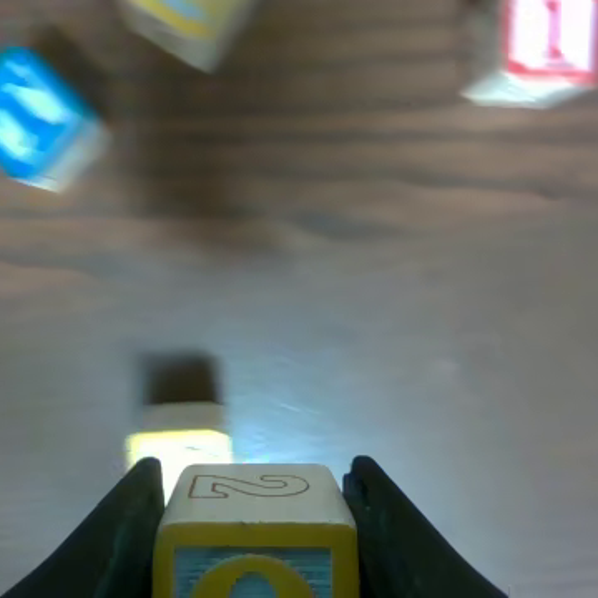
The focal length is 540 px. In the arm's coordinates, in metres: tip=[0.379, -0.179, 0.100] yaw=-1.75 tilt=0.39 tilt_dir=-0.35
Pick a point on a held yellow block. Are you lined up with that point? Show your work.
Held yellow block: at (254, 535)
Spot straight below the gripper: (241, 491)
Gap right in the picture: about 0.000 m
Gap up in the picture: about 0.005 m (as if seen from straight overhead; perspective puts the point's pixel below the landing spot)
Picture right, in the arm's axes = (cos(yaw), sin(yaw)) = (cos(-1.75), sin(-1.75)) = (-0.178, -0.984)
Picture up, in the arm's axes = (-sin(yaw), cos(yaw)) = (0.984, -0.178)
Move = gap right * picture right + gap up * picture up = 0.000 * (-0.178, -0.984) + 0.005 * (0.984, -0.178) = (0.005, -0.001) m
New position = tip + move = (0.379, -0.179) + (0.005, -0.001) = (0.384, -0.180) m
Length of the move = sqrt(0.005^2 + (-0.001)^2) = 0.005 m
Lined up (within 0.02 m)? 0.005 < 0.02, so yes
